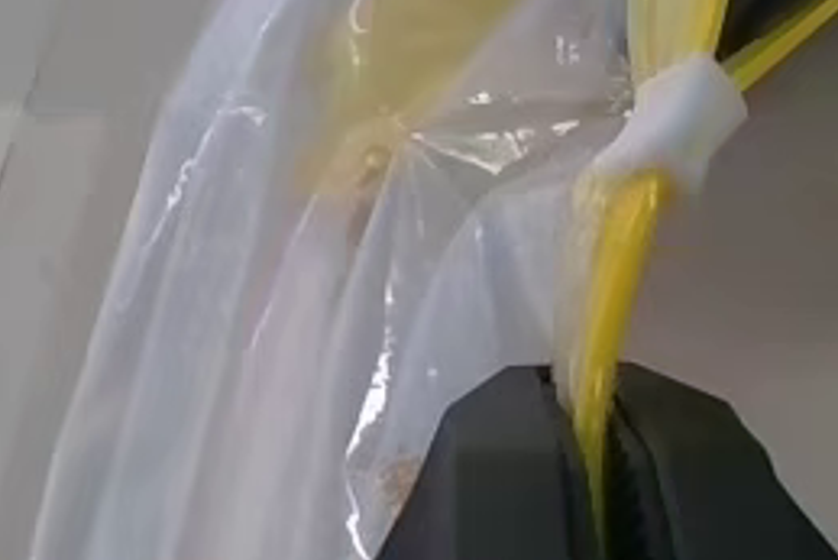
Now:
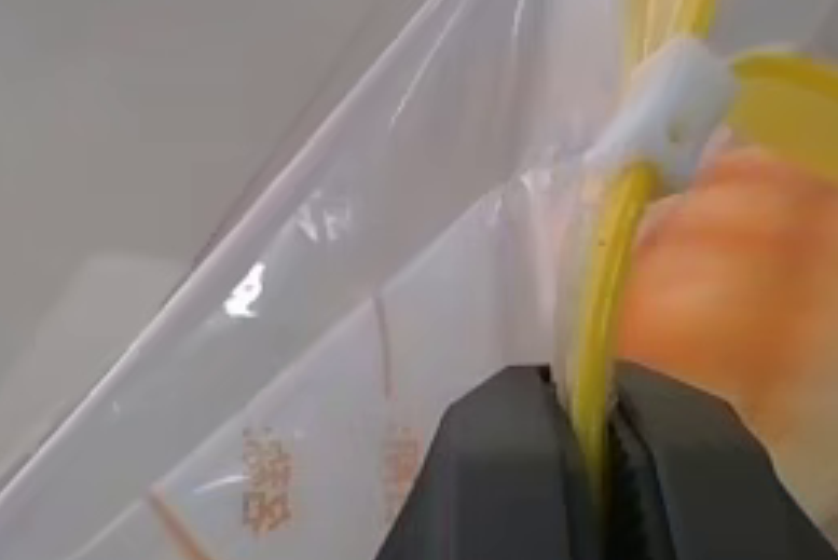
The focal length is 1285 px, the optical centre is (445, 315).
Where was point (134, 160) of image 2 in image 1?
out of view
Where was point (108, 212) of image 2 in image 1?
out of view
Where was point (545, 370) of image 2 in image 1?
on the gripper
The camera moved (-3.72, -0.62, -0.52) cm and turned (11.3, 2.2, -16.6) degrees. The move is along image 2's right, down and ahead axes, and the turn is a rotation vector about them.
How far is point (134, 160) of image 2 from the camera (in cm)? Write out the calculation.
Match in image 1: out of view, so can't triangulate
Estimated depth ≈ 33.1 cm
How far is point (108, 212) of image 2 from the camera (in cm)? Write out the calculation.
Match in image 1: out of view, so can't triangulate
Estimated depth ≈ 31.8 cm
